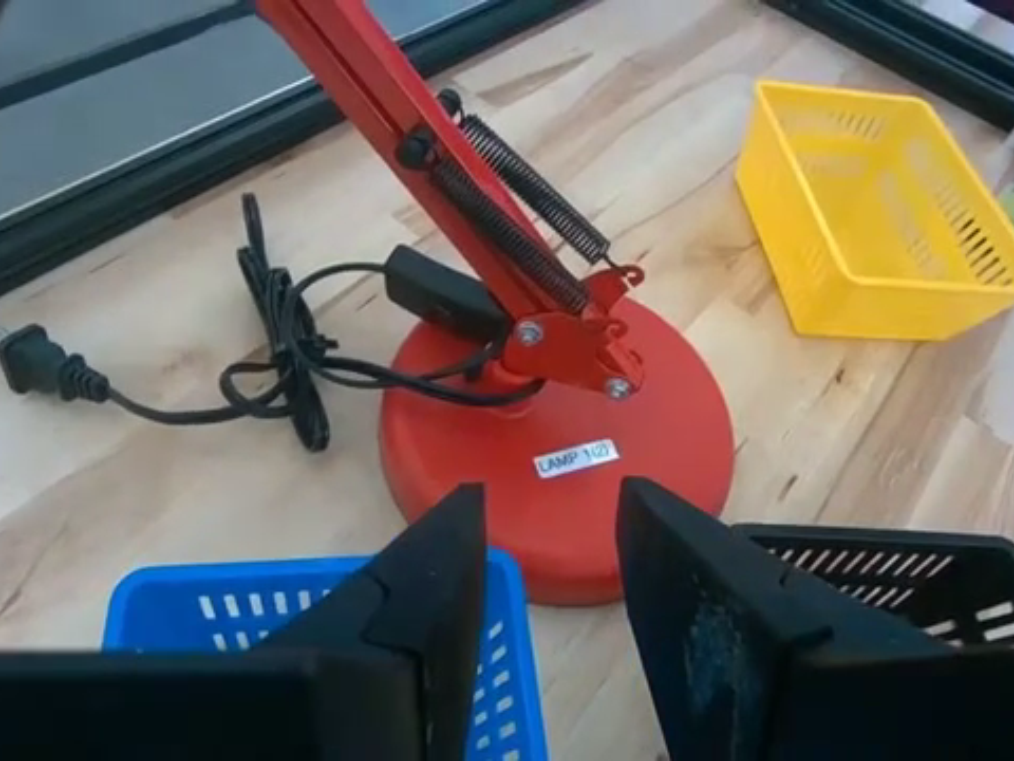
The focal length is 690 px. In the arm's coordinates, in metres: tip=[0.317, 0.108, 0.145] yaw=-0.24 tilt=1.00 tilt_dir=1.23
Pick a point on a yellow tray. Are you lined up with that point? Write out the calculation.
Yellow tray: pixel (903, 261)
Going straight down, the gripper lands at: (459, 715)
Offset right in the image ≈ 0.252 m
Offset up in the image ≈ 0.249 m
Image right, in the arm's axes = (cos(yaw), sin(yaw)) = (cos(-0.24), sin(-0.24)) = (0.971, -0.238)
Image up, in the arm's axes = (-sin(yaw), cos(yaw)) = (0.238, 0.971)
Move = offset right · image right + offset up · image up = 0.252 · (0.971, -0.238) + 0.249 · (0.238, 0.971) = (0.304, 0.182) m
Target = tip + move = (0.317, 0.108) + (0.304, 0.182) = (0.621, 0.290) m
Length of the move = √(0.304² + 0.182²) = 0.354 m
Lined up (within 0.02 m)? 0.354 ≥ 0.02, so no
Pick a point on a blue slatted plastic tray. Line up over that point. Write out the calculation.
Blue slatted plastic tray: pixel (184, 605)
Going straight down, the gripper lands at: (459, 715)
Offset right in the image ≈ -0.085 m
Offset up in the image ≈ 0.017 m
Image right, in the arm's axes = (cos(yaw), sin(yaw)) = (cos(-0.24), sin(-0.24)) = (0.971, -0.238)
Image up, in the arm's axes = (-sin(yaw), cos(yaw)) = (0.238, 0.971)
Move = offset right · image right + offset up · image up = -0.085 · (0.971, -0.238) + 0.017 · (0.238, 0.971) = (-0.078, 0.037) m
Target = tip + move = (0.317, 0.108) + (-0.078, 0.037) = (0.239, 0.145) m
Length of the move = √((-0.078)² + 0.037²) = 0.086 m
Lined up to begin with (within 0.02 m)? 0.086 ≥ 0.02, so no
